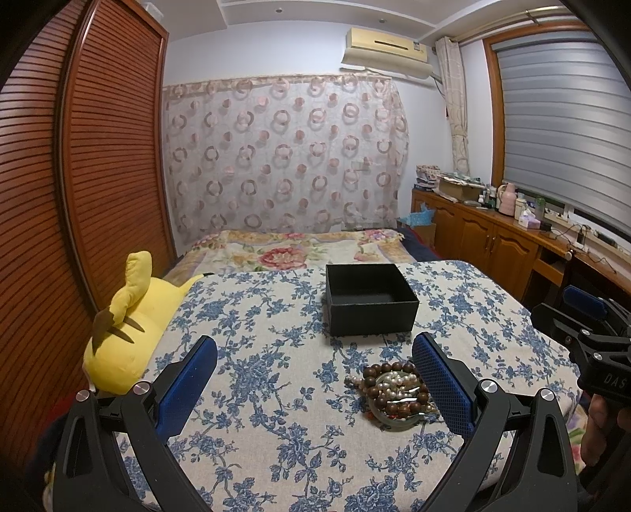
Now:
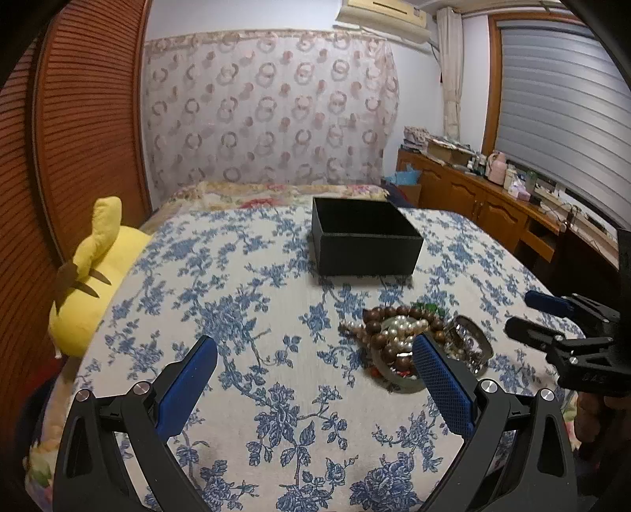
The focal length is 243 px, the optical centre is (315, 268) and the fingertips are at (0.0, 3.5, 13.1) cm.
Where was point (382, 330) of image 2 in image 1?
[377, 384]
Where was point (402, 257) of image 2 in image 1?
[401, 318]
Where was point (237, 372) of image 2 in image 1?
[264, 414]
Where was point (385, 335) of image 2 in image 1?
[379, 387]
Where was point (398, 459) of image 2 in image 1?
[384, 480]
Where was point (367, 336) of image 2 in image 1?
[365, 387]
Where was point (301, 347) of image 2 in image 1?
[314, 396]
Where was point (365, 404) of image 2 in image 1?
[360, 439]
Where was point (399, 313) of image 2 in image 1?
[393, 368]
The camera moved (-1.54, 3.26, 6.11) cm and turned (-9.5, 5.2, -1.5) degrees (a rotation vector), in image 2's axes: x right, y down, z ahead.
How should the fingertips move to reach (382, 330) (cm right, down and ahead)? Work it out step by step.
Same point in image 1: (377, 384)
Lens distortion: too large to triangulate
Depth by eye ≈ 20.0 cm
Right of the camera ≈ 5.8 cm
Down from the camera ≈ 5.4 cm
From the fingertips = (right, down, depth) - fingertips = (5.8, 5.4, 20.0) - (0.0, 3.5, 13.1) = (5.8, 1.9, 6.9) cm
Between the fingers? no
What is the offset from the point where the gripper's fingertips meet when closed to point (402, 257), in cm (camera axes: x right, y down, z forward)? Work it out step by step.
Same point in image 1: (401, 318)
Lens distortion: too large to triangulate
Depth by eye ≈ 28.8 cm
Right of the camera ≈ 10.8 cm
Down from the camera ≈ -1.3 cm
From the fingertips = (right, down, depth) - fingertips = (10.8, -1.3, 28.8) - (0.0, 3.5, 13.1) = (10.8, -4.8, 15.7) cm
Between the fingers? no
